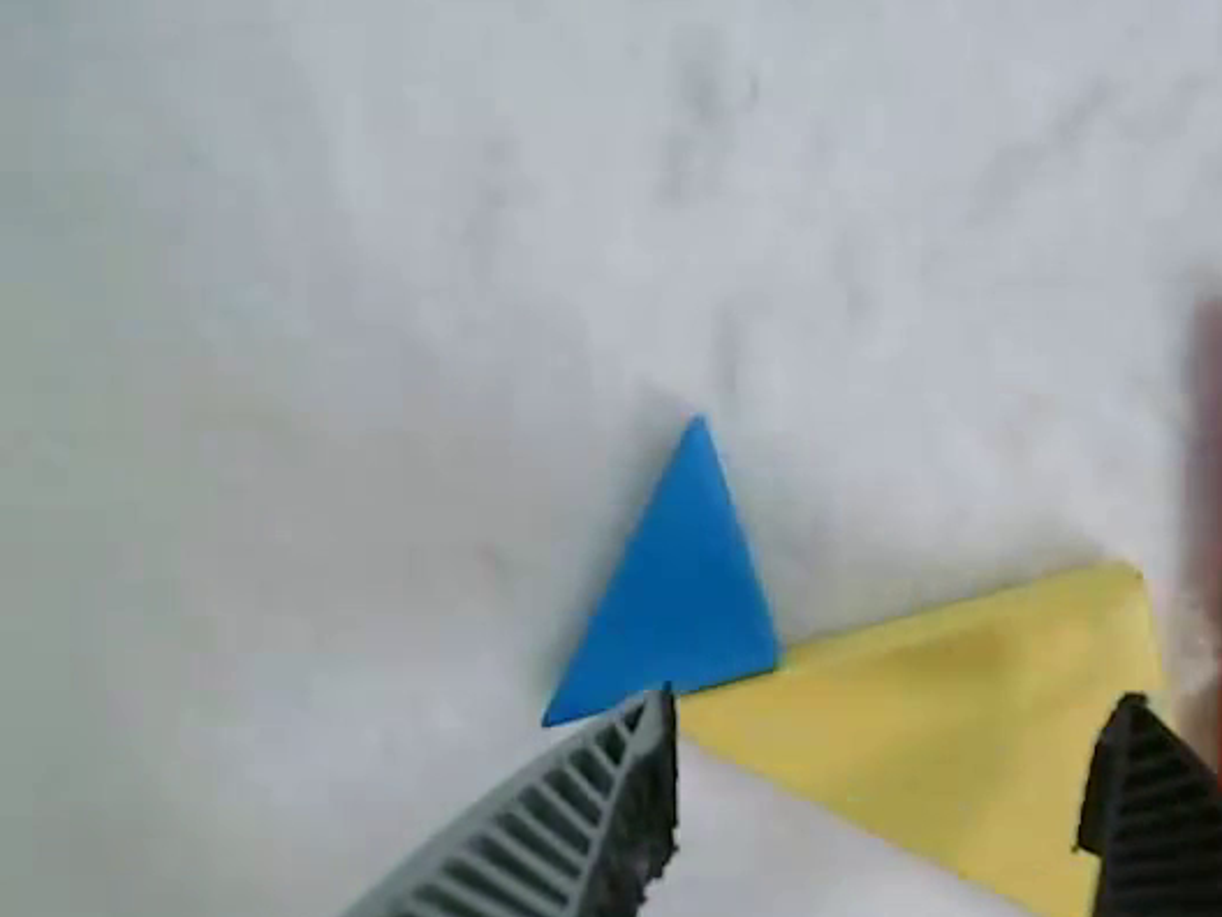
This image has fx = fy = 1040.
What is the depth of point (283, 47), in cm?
12.6
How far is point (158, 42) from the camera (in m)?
0.13
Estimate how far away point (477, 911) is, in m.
0.09
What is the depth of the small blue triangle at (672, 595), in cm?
13.6
